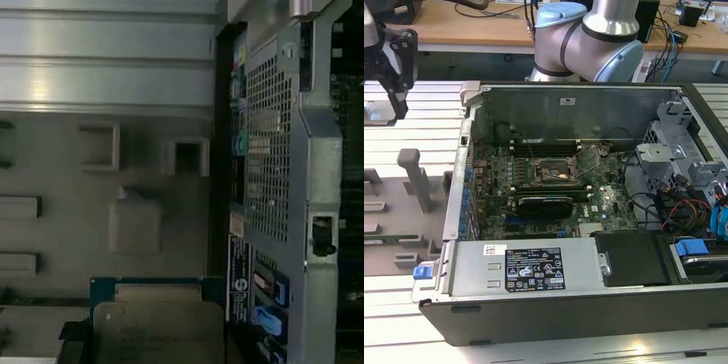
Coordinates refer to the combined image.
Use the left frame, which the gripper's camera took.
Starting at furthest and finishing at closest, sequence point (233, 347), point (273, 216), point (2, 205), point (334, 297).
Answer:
point (2, 205), point (273, 216), point (334, 297), point (233, 347)

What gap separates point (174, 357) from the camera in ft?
0.480

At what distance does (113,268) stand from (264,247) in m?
0.142

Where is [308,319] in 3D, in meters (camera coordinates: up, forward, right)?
(-0.068, 0.236, 0.062)

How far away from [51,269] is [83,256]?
29 mm

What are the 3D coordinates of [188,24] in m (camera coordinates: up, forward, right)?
(0.134, 0.385, 0.005)

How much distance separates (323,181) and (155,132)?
17.9 centimetres

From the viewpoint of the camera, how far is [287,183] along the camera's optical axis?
0.261 m

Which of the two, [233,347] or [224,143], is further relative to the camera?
[224,143]

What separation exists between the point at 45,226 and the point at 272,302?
192mm

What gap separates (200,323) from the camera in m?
0.148

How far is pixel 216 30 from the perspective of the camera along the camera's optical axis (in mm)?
375

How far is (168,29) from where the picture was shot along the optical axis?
0.383 m

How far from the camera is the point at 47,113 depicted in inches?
14.46

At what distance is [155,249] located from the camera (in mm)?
247

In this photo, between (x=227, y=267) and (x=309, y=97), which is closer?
(x=309, y=97)

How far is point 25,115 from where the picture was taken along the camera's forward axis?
365mm
